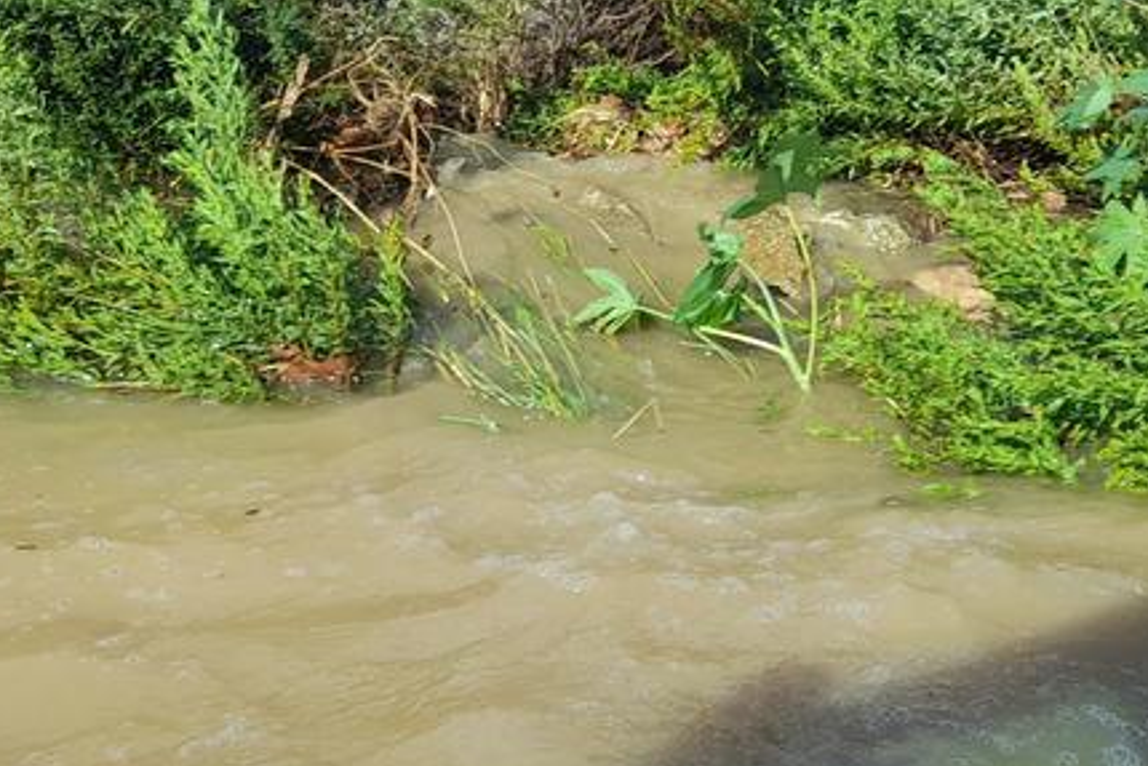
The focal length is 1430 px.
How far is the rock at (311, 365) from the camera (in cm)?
398.6
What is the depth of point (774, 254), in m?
4.71
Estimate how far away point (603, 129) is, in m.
5.57
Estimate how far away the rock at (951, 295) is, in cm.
452.1
